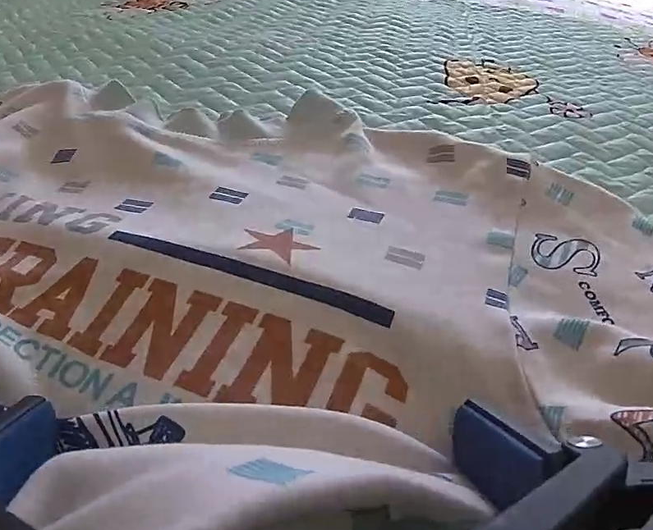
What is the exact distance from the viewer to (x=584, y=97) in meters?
0.403

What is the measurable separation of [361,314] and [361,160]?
0.112m

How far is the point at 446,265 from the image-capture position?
20.6cm

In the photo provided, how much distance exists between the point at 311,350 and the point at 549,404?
0.067 meters

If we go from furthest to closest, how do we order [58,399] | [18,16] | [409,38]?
1. [18,16]
2. [409,38]
3. [58,399]

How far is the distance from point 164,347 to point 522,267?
12.3cm

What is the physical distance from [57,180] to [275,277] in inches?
5.00

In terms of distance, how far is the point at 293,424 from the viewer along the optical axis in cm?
13.5

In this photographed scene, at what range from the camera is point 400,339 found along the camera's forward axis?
173mm

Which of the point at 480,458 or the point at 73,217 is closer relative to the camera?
the point at 480,458

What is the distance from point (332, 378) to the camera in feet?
0.535

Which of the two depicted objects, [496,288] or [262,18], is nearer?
[496,288]

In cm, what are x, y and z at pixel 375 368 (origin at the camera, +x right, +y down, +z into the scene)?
(1.4, 2.8, 16.7)

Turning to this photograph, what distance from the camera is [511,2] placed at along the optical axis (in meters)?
0.789

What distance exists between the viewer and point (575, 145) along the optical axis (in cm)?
32.4

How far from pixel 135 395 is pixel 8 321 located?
51mm

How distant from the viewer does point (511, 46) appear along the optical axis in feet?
1.710

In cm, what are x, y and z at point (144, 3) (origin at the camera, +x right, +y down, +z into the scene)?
(-20.1, -29.8, 63.2)

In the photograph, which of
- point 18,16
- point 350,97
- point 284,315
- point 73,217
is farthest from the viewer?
point 18,16

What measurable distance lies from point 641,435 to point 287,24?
19.81 inches

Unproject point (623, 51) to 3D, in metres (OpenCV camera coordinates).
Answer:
(0.318, -0.222, 0.568)

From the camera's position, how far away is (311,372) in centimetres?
16.4
